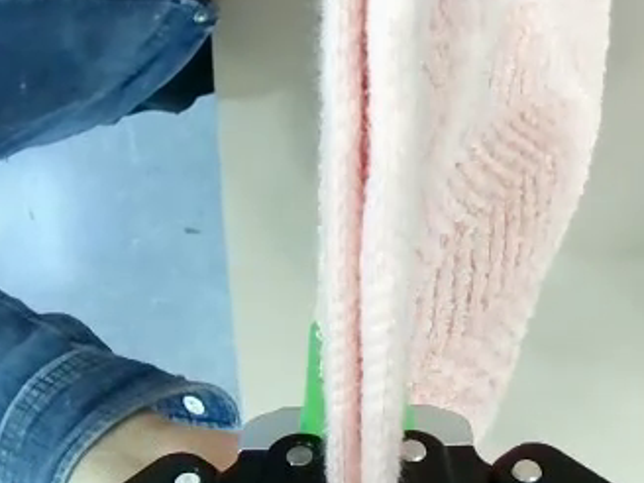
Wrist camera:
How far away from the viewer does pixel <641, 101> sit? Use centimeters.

About 47.3 cm from the camera.

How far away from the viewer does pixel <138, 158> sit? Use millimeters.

About 1844 mm from the camera.

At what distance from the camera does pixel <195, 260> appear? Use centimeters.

About 188.3 cm.

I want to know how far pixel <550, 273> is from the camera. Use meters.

About 0.550 m from the camera.

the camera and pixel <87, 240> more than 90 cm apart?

yes

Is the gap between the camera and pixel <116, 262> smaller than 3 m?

yes

